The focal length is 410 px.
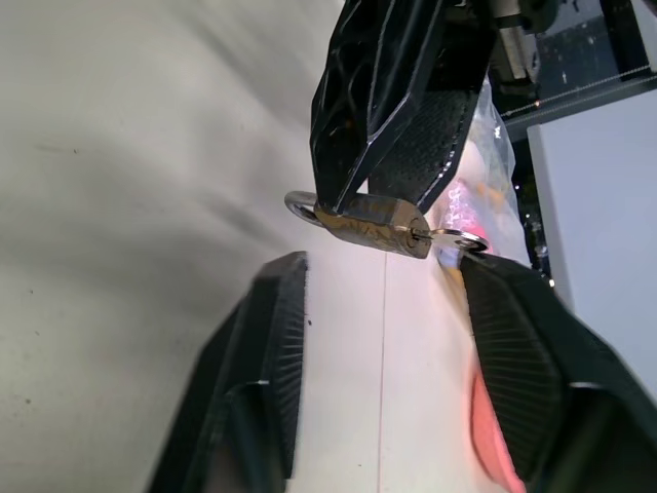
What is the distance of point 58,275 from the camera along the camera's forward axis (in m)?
0.116

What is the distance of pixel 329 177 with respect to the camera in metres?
0.095

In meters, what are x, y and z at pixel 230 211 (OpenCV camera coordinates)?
(-0.042, -0.016, 0.178)

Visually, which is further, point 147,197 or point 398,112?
point 147,197

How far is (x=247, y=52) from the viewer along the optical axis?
0.699 feet

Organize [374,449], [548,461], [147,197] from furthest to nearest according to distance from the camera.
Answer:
[374,449] > [147,197] > [548,461]

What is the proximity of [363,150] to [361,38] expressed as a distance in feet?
0.091

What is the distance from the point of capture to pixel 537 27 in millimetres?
111

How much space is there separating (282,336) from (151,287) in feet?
0.287

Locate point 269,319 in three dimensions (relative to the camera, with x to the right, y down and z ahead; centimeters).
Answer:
(-1.0, 1.3, 7.0)

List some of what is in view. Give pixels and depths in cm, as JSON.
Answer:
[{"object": "key", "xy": [456, 239], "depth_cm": 9.5}, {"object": "padlock", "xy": [376, 220], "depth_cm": 9.5}]

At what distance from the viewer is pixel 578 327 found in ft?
0.214

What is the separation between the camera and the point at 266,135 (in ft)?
0.698

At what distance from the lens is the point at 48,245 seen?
0.378 ft

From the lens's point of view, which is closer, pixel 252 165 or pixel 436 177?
pixel 436 177

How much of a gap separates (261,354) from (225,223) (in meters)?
0.118

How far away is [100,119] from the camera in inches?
5.39

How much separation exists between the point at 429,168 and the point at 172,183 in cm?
9.8
